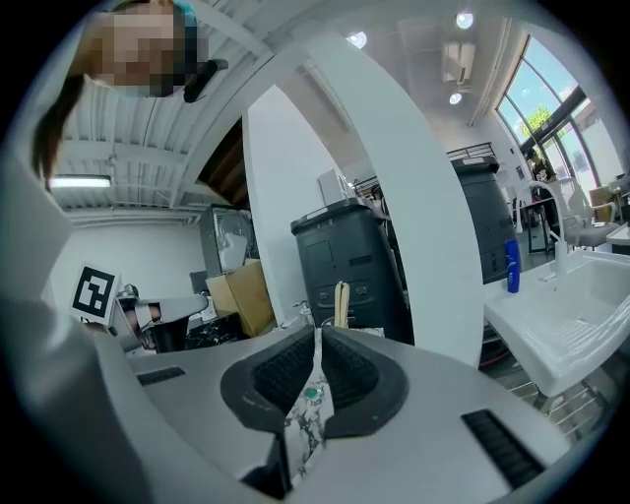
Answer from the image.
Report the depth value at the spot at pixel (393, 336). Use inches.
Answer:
28.1 inches.
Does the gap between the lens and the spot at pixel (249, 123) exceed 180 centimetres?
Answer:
No.
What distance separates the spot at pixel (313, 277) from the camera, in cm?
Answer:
89.4 centimetres.
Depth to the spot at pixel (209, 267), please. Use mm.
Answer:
1643 millimetres.
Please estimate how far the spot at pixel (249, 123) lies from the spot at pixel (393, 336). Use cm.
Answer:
197.9 centimetres.
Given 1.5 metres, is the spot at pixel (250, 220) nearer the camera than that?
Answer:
No.
